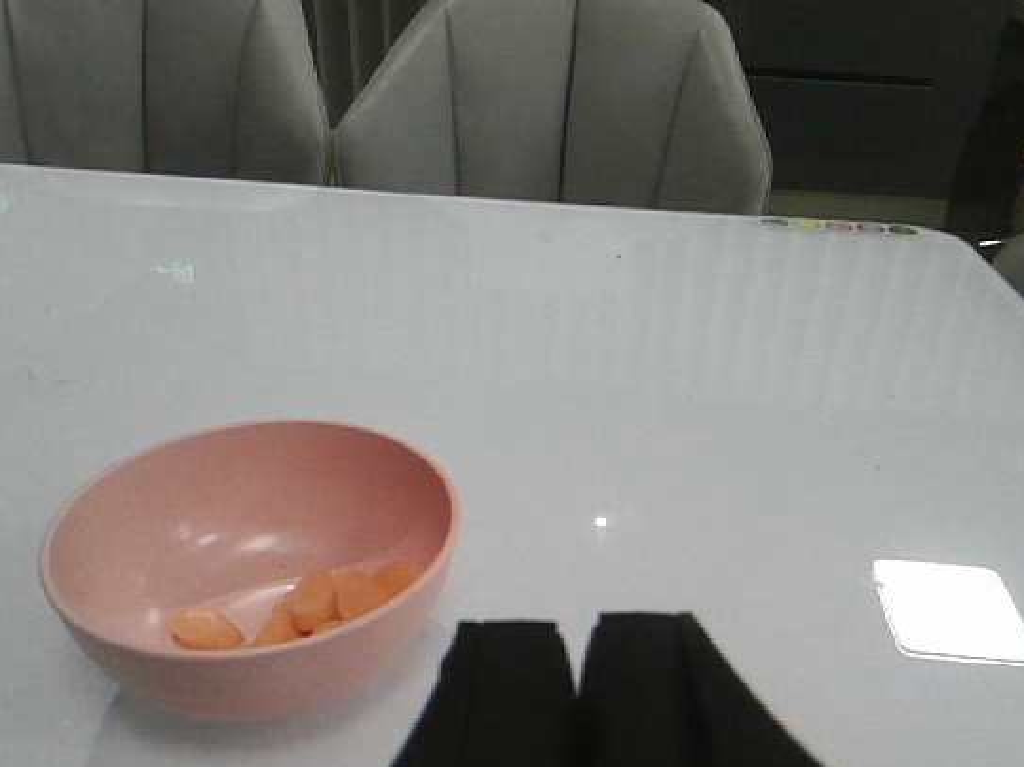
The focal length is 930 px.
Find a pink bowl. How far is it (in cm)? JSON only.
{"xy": [215, 517], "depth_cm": 37.0}
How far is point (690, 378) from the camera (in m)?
0.57
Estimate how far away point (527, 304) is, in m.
0.65
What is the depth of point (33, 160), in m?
1.10
